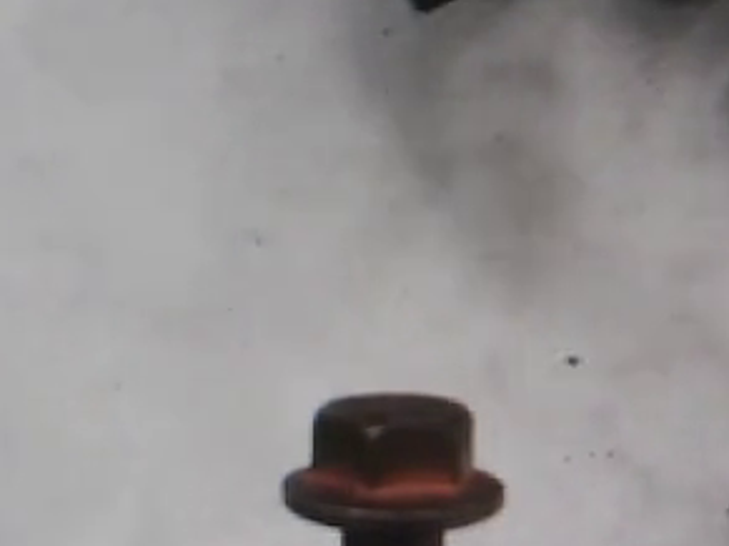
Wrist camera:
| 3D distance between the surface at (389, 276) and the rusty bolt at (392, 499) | 126 mm |
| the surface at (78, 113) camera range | 252 mm |
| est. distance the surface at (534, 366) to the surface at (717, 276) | 39 mm |
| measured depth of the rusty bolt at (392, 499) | 108 mm |
